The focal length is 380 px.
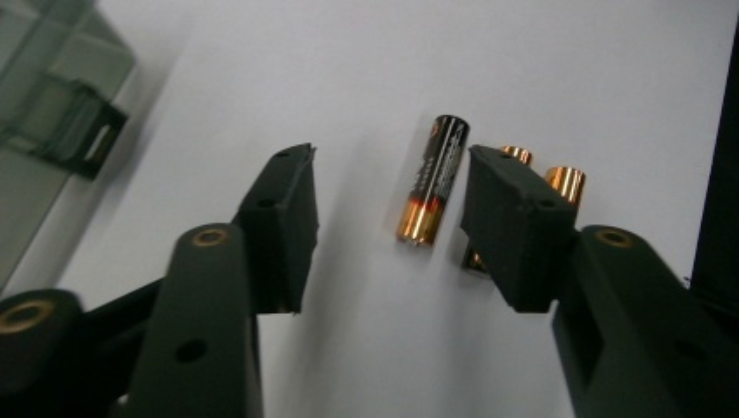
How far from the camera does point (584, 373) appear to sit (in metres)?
0.070

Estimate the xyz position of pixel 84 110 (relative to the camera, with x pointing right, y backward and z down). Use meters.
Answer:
(-0.087, -0.115, -0.030)

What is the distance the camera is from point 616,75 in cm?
16.3

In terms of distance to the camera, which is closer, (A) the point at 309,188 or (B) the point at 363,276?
(A) the point at 309,188

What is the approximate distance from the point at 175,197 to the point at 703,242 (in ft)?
0.677

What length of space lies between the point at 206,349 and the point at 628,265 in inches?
2.87

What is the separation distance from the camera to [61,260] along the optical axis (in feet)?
0.416

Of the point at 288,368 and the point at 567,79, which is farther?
the point at 567,79

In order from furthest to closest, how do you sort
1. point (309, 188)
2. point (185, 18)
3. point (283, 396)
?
point (185, 18)
point (283, 396)
point (309, 188)

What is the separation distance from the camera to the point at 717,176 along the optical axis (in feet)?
0.520

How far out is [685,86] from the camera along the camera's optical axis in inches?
6.52

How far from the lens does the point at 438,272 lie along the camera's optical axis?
0.452 ft

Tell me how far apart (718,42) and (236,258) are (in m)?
0.228

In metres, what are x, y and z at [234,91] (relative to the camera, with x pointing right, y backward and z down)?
(-0.051, -0.144, -0.045)

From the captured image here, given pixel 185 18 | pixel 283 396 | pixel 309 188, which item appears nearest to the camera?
pixel 309 188

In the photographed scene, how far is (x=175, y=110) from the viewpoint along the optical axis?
0.140 m

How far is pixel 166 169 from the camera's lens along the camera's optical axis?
13.6cm

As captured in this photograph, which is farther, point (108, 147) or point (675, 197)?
point (675, 197)

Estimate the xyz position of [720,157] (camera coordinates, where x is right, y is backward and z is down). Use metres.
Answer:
(0.151, -0.160, -0.022)

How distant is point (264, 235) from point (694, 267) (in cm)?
16.8

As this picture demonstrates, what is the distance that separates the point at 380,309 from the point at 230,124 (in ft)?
0.288

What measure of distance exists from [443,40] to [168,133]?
0.378 ft

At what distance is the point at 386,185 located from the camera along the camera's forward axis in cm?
14.2
